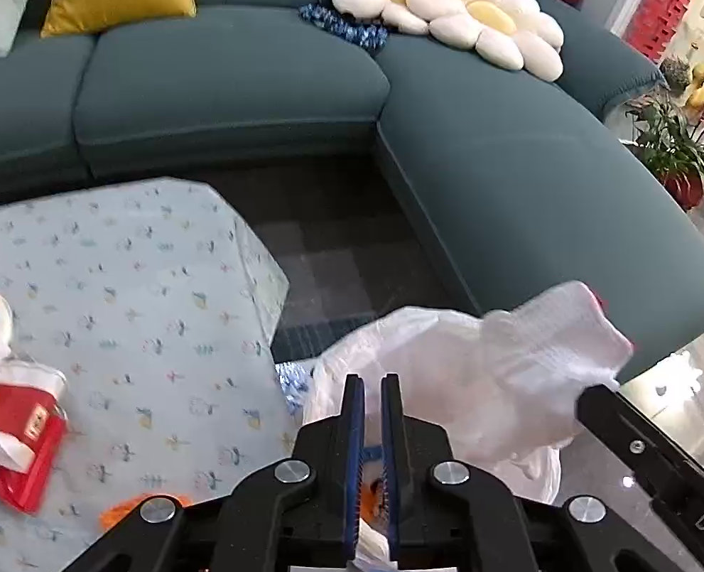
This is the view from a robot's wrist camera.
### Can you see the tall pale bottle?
No.

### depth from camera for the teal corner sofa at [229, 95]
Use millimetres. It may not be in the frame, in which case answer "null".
814 mm.

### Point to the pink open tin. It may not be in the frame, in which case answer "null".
null

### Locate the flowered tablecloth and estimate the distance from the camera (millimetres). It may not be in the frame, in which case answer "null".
[121, 273], 424 mm

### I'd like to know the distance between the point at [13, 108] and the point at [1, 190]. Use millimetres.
179 mm.

